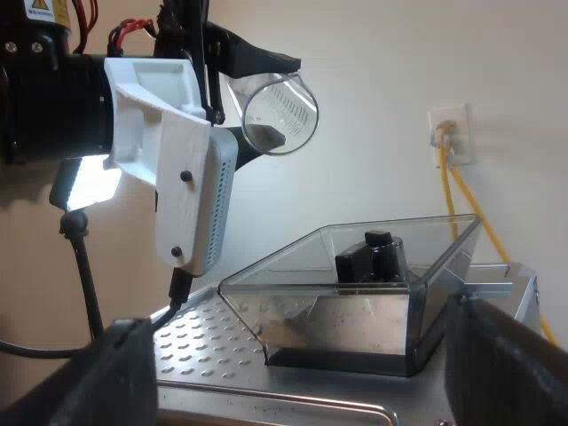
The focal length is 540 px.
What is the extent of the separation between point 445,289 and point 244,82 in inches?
7.31

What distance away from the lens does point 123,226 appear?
62.99 inches

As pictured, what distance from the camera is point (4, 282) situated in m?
1.98

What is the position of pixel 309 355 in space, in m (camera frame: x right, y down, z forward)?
(0.010, 0.078, 0.321)

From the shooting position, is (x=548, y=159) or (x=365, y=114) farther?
(x=365, y=114)

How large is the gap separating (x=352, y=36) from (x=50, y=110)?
3.322 feet

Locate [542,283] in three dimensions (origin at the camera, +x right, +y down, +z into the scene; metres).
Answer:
(0.522, 0.126, 1.139)

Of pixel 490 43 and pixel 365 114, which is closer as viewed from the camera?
pixel 490 43

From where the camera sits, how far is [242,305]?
1.041ft

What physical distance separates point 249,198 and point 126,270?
0.50 m

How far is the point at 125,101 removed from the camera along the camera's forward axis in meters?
0.30

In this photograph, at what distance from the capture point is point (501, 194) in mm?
1139

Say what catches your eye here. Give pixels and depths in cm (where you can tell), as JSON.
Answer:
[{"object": "espresso machine", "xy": [204, 342], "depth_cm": 40.2}, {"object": "measuring glass", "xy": [280, 114]}, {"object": "black knob", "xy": [377, 253], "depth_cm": 40.1}, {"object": "bean hopper", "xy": [355, 293], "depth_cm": 29.8}, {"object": "outlet", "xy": [448, 133], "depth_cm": 116.3}]

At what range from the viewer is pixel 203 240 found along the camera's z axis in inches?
11.67

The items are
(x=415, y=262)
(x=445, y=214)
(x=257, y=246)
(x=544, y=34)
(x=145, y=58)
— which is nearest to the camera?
(x=145, y=58)

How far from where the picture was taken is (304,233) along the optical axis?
133.7cm

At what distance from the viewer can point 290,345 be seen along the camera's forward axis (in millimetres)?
323

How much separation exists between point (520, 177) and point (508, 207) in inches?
2.53
